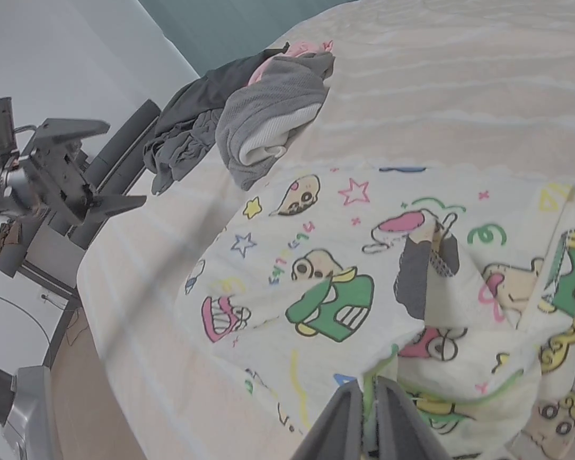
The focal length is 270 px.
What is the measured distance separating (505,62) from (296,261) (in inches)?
13.74

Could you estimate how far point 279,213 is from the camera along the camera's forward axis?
0.23 meters

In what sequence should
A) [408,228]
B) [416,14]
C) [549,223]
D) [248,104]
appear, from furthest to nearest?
[416,14] > [248,104] > [408,228] > [549,223]

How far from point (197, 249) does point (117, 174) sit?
6.439 ft

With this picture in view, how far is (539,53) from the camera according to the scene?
21.1cm

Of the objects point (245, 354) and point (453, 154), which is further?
point (453, 154)

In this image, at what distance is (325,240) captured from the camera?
19.0 centimetres

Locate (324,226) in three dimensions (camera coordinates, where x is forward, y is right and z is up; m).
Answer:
(0.200, 0.027, 0.003)

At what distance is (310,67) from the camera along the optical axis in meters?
0.47

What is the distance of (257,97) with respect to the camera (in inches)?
15.26

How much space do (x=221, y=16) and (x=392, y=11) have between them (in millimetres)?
1504

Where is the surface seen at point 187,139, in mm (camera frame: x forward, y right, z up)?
(612, -231, 201)

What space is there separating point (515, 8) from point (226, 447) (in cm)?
76.7

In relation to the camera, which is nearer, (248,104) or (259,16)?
(248,104)

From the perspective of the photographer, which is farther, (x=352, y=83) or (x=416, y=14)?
(x=416, y=14)

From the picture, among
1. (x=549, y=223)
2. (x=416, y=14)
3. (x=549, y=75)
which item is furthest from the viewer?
(x=416, y=14)

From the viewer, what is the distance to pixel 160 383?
0.27 m

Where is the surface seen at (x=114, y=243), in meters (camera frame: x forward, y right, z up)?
(0.662, -0.438, -0.030)

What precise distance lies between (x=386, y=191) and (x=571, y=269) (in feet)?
0.41

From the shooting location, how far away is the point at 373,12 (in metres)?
0.69

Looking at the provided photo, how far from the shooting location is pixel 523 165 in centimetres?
16.1

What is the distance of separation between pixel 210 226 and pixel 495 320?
1.187 ft

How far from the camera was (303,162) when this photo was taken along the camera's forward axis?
0.34 meters
